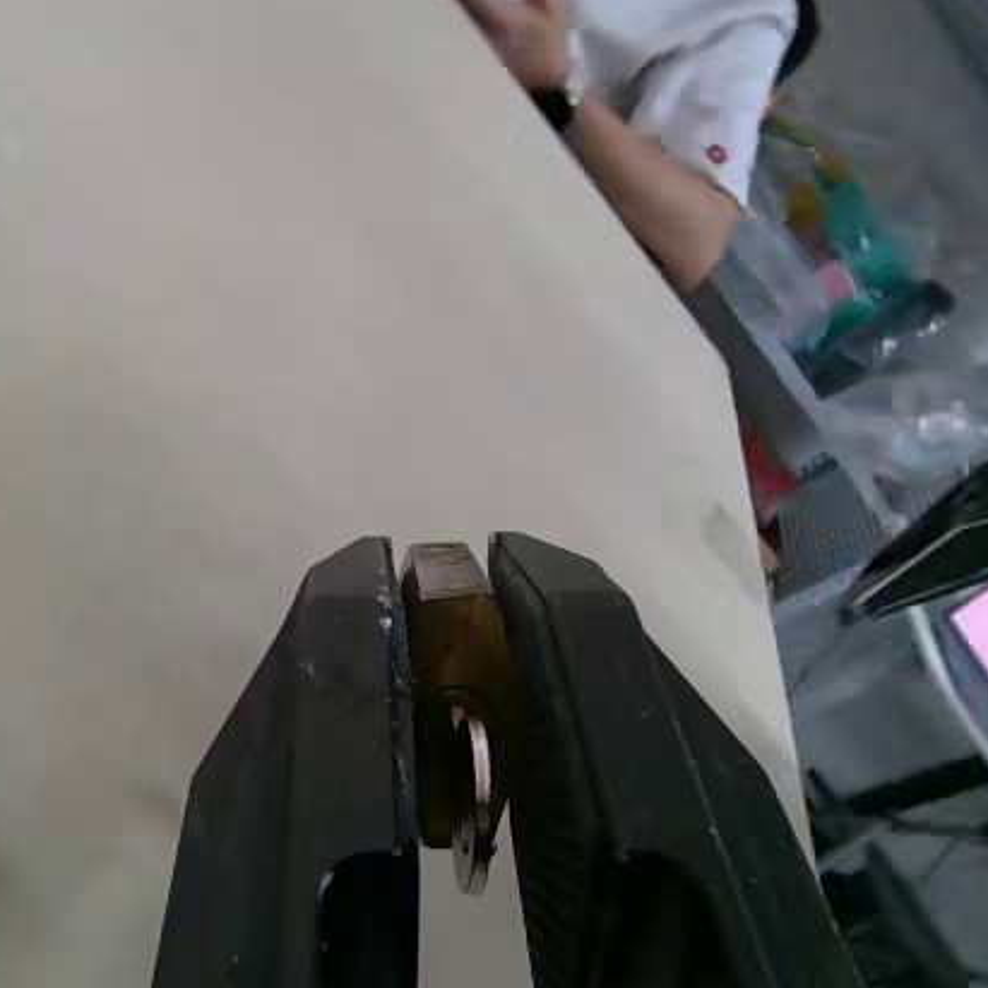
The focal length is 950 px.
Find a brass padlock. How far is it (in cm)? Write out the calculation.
Position in the image: (445, 616)
Opposite edges: (451, 544), (477, 891)
Span in pixels = sqrt((477 - 451)**2 + (891 - 544)**2) = 348 px
Actual span ~ 3.2 cm
Depth = focal length * actual span / span in pixels = 950 * 3.2 / 348 = 8.7 cm
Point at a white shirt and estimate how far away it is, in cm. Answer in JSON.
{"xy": [667, 34], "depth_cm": 83.9}
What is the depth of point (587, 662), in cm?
7.2
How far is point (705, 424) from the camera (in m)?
0.49
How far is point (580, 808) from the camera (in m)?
0.06
